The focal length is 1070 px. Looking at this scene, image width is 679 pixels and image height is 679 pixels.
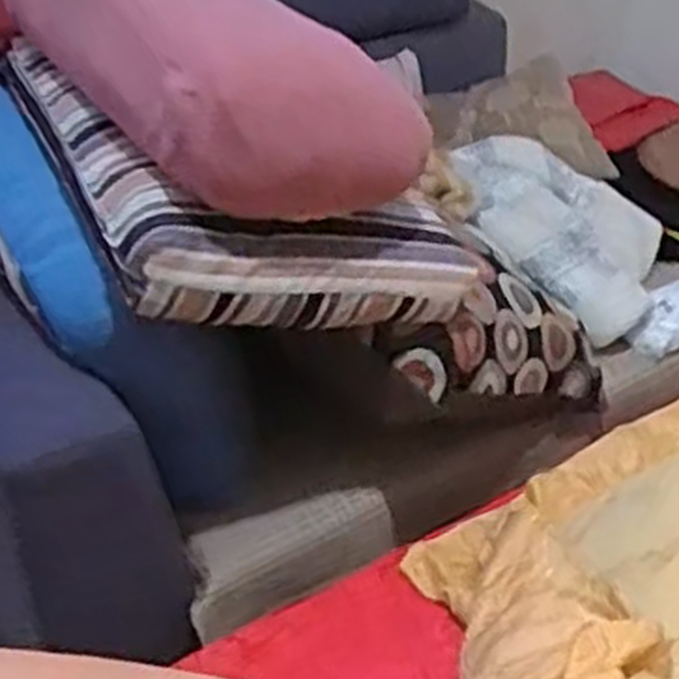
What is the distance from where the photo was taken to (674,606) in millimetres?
1417

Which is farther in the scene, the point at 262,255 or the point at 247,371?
the point at 247,371

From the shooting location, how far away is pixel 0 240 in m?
1.44

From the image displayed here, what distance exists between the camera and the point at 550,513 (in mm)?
1502

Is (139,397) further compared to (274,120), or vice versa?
(139,397)

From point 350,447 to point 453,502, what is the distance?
34.7 centimetres

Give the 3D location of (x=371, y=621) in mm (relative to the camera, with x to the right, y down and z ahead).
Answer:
(43, 376, 1423)

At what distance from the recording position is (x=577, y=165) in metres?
2.39

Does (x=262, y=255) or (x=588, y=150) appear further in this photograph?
(x=588, y=150)

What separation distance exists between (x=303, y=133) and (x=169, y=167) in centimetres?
19.6

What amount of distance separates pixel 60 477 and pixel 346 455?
0.43m

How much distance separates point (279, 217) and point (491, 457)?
763 millimetres

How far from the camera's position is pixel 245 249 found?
4.203 feet

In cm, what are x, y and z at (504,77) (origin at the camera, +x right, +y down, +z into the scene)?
(39.4, -62.7, 254.5)

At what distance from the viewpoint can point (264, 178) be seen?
48.76 inches

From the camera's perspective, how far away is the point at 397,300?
1388 mm

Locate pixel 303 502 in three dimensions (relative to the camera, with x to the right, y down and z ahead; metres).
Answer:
(-0.054, 0.252, 1.665)

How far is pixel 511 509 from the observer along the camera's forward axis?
1475mm

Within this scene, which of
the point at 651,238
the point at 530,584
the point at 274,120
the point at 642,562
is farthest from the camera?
the point at 651,238

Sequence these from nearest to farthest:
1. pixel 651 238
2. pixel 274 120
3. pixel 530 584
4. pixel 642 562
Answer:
pixel 274 120 → pixel 530 584 → pixel 642 562 → pixel 651 238

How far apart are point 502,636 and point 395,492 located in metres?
0.64

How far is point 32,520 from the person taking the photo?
56.15 inches

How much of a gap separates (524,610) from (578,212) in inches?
44.08
